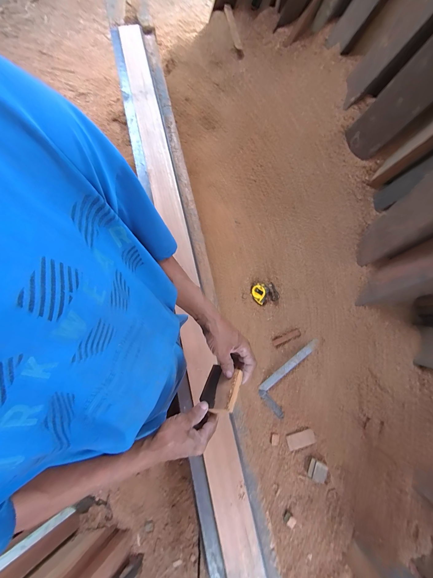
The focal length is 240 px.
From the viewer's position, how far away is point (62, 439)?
0.235m

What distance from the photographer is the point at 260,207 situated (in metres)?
1.020

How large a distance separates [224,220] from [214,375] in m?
0.733

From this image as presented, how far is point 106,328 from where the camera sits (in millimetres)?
273

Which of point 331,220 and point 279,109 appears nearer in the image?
point 331,220

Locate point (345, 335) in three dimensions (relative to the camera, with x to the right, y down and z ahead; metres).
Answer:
(0.435, 0.156, 0.819)

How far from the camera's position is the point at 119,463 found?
1.223 ft

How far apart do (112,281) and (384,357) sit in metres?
0.824

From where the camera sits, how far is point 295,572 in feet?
2.699

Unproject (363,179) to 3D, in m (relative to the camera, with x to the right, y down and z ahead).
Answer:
(0.489, -0.366, 0.813)

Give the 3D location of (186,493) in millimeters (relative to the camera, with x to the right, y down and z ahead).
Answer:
(-138, 940, 1123)

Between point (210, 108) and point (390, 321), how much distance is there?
1.251m

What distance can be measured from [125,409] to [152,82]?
108.0 centimetres

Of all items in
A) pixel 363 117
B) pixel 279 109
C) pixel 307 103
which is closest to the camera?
pixel 363 117

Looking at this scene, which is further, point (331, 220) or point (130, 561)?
point (130, 561)

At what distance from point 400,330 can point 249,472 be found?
59.4 centimetres

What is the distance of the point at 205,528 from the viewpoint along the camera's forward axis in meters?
0.560

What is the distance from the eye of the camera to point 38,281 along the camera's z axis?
19.2 centimetres

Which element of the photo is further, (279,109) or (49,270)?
(279,109)

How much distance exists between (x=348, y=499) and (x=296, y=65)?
5.289ft

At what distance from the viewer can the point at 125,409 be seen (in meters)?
0.349

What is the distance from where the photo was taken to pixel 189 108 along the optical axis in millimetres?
1251

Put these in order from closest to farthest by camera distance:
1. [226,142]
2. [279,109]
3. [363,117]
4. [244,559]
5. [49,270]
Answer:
[49,270]
[244,559]
[363,117]
[279,109]
[226,142]
